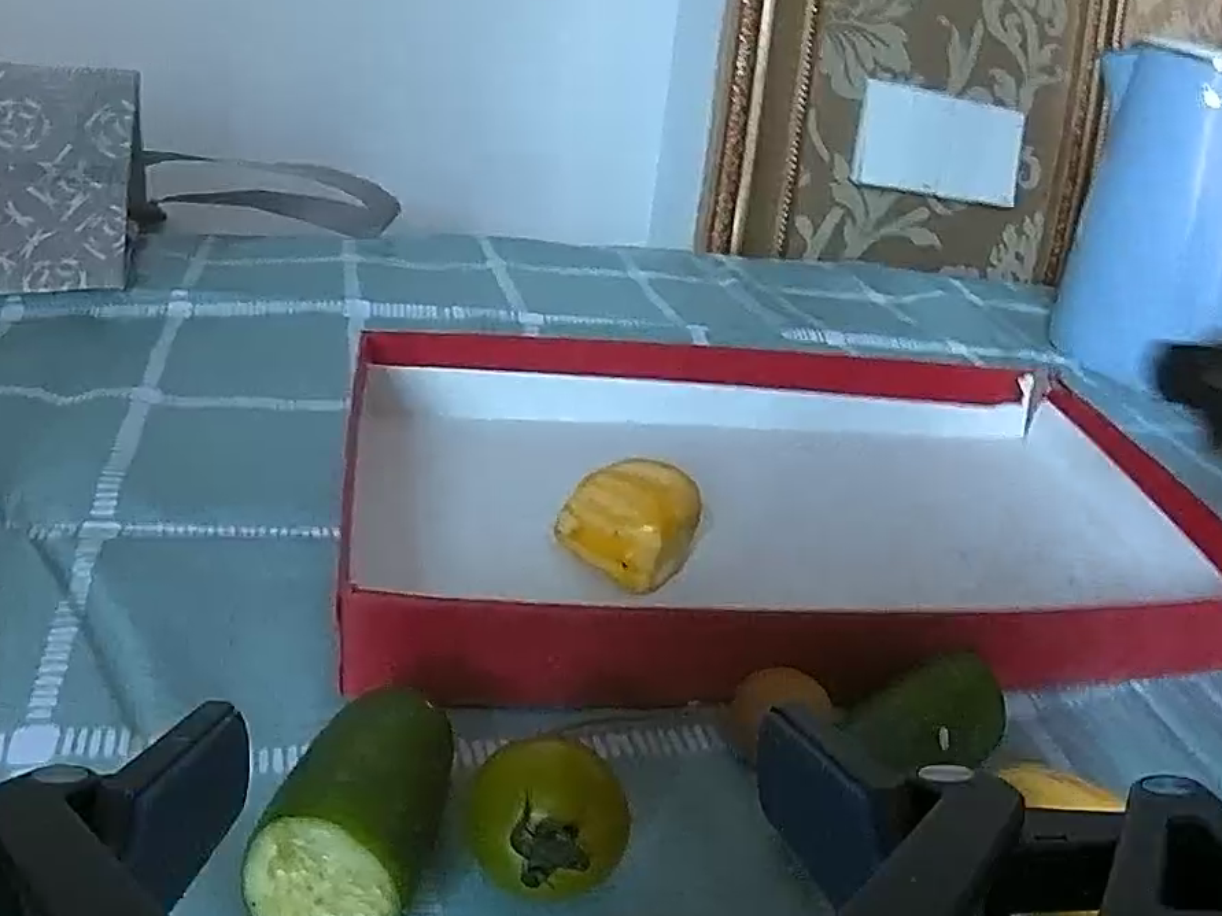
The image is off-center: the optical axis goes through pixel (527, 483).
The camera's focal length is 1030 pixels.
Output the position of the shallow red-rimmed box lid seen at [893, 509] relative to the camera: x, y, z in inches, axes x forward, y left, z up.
14.9, -5.9, -0.5
